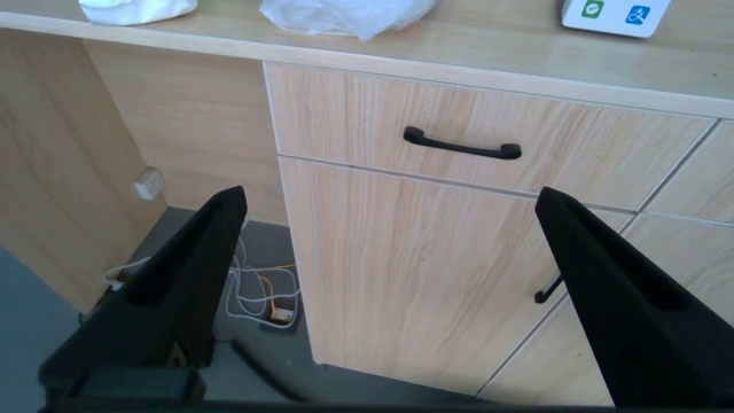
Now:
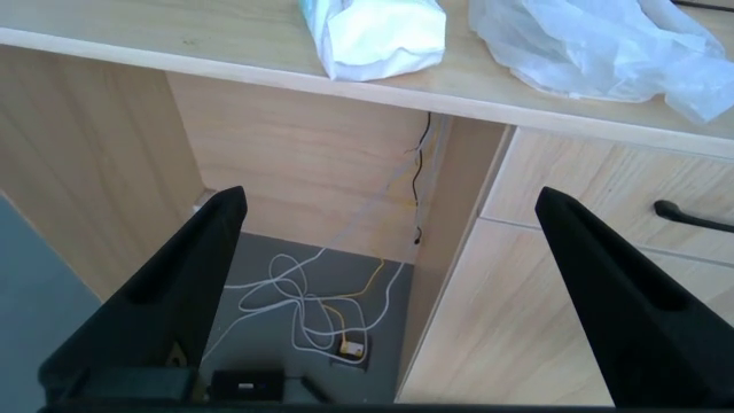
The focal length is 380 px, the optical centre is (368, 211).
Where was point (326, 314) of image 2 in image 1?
[261, 284]
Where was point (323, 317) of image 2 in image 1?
[258, 286]
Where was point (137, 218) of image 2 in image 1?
[66, 190]
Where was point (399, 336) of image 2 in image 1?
hidden
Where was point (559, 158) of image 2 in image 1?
[308, 90]
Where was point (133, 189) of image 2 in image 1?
[59, 163]
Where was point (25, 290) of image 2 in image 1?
out of view
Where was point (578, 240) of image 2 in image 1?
on the gripper
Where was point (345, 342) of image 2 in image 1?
[275, 308]
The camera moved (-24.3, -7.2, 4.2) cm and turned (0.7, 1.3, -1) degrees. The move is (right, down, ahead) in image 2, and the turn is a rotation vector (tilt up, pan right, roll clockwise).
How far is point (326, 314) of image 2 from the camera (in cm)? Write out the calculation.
In image 1: (261, 284)
Lens distortion: small
Corrected for the turn = (261, 284) rotated by (-0.7, -1.3, 1) degrees = (250, 287)
Disparity in x = 250 − 326 = -76 px
Pixels from centre = 250 − 368 = -118 px
Depth = (focal length × move right − pixels from centre × move ahead) / disparity = (380 × (-24.3) − (-118) × 4.2) / (-76) = (-9234 − (-495.6)) / (-76) = -8738.4 / (-76) = 115.0 cm
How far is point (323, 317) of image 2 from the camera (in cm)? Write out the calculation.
In image 1: (258, 286)
Lens distortion: small
Corrected for the turn = (258, 286) rotated by (-0.7, -1.3, 1) degrees = (247, 289)
Disparity in x = 247 − 323 = -76 px
Pixels from centre = 247 − 368 = -121 px
Depth = (focal length × move right − pixels from centre × move ahead) / disparity = (380 × (-24.3) − (-121) × 4.2) / (-76) = (-9234 − (-508.2)) / (-76) = -8725.8 / (-76) = 114.8 cm
